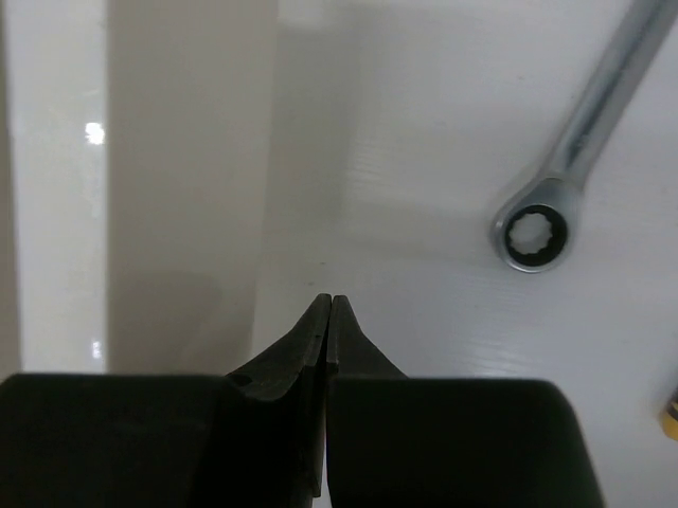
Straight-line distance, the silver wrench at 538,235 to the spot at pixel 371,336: 10 cm.
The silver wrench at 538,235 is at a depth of 20 cm.
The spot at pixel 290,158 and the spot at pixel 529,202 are 11 cm apart.
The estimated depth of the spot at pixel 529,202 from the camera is 19 cm.
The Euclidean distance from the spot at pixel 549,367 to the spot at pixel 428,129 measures 13 cm.
